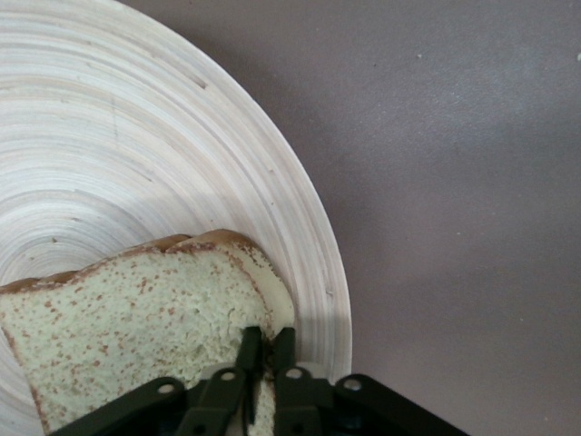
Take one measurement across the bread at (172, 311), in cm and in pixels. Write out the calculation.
Actual size: about 12.8 cm
Edge pixels: (19, 361), (278, 277)
Size in the image = sqrt((278 - 19)^2 + (361 - 277)^2) = 272 px
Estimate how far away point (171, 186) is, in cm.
16.7
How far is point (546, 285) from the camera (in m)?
0.184
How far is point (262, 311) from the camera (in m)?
0.148
